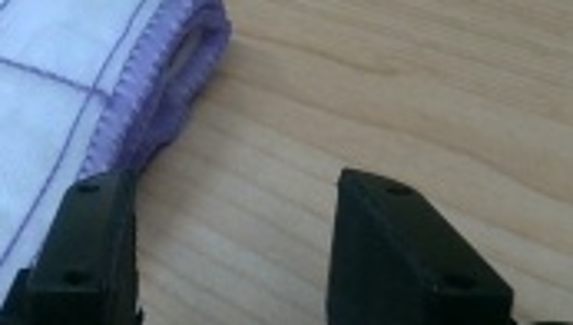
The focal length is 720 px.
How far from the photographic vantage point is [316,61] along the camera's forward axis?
17.8 centimetres

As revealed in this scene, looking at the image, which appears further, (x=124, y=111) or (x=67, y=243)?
(x=124, y=111)

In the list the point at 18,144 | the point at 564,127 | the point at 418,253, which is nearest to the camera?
the point at 418,253

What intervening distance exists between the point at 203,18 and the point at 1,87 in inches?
1.77

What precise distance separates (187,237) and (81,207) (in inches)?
2.42

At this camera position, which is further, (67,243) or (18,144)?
(18,144)

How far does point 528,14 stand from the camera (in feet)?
0.612

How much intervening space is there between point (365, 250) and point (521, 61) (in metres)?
0.105

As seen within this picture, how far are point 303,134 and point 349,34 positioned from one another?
0.033 meters

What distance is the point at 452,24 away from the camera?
184 mm

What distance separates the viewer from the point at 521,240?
14.9 cm

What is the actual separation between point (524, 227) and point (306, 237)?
43 mm

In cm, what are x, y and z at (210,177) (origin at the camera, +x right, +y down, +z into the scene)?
(-1.7, 0.3, 15.8)

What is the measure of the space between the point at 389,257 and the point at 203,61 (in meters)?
0.092

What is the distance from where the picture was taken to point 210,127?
16.6cm

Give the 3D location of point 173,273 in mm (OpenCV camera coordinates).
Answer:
(-23, 22, 144)

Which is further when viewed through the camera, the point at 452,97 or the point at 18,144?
the point at 452,97

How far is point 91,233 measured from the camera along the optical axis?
0.081 m

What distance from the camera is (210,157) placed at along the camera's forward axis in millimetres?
161

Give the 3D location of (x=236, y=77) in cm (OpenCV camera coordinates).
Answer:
(-1.2, -2.0, 17.5)

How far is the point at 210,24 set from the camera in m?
0.158

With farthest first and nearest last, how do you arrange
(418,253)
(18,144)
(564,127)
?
(564,127)
(18,144)
(418,253)

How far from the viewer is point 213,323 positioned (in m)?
0.137
